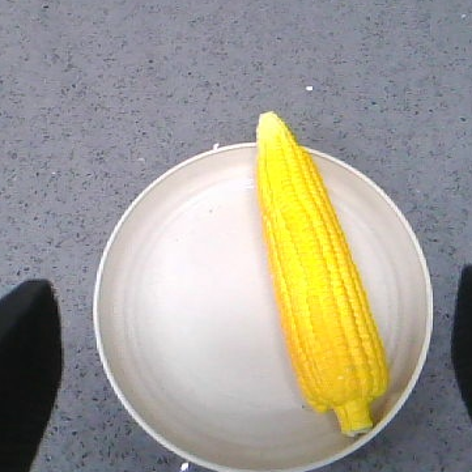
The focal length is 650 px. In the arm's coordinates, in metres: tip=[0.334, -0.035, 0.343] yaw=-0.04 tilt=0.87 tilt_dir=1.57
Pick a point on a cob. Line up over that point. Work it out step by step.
Cob: pixel (336, 349)
Where the gripper would land: (266, 439)
Error right in the picture ≈ 0.036 m
Error up in the picture ≈ 0.039 m
Picture right, in the arm's axes = (cos(yaw), sin(yaw)) = (cos(-0.04), sin(-0.04)) = (0.999, -0.040)
Picture up, in the arm's axes = (-sin(yaw), cos(yaw)) = (0.040, 0.999)
Move = error right * picture right + error up * picture up = 0.036 * (0.999, -0.040) + 0.039 * (0.040, 0.999) = (0.038, 0.038) m
New position = tip + move = (0.334, -0.035) + (0.038, 0.038) = (0.372, 0.003) m
Distance to move = sqrt(0.038^2 + 0.038^2) = 0.054 m
Lined up before the move (within 0.02 m)? 0.054 >= 0.02, so no
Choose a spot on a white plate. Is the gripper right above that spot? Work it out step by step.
White plate: pixel (190, 343)
Where the gripper would land: (266, 439)
Error right in the picture ≈ -0.045 m
Error up in the picture ≈ 0.052 m
Picture right, in the arm's axes = (cos(yaw), sin(yaw)) = (cos(-0.04), sin(-0.04)) = (0.999, -0.040)
Picture up, in the arm's axes = (-sin(yaw), cos(yaw)) = (0.040, 0.999)
Move = error right * picture right + error up * picture up = -0.045 * (0.999, -0.040) + 0.052 * (0.040, 0.999) = (-0.043, 0.054) m
New position = tip + move = (0.334, -0.035) + (-0.043, 0.054) = (0.291, 0.019) m
Distance to move = sqrt((-0.043)^2 + 0.054^2) = 0.069 m
Lined up (within 0.02 m)? 0.069 >= 0.02, so no
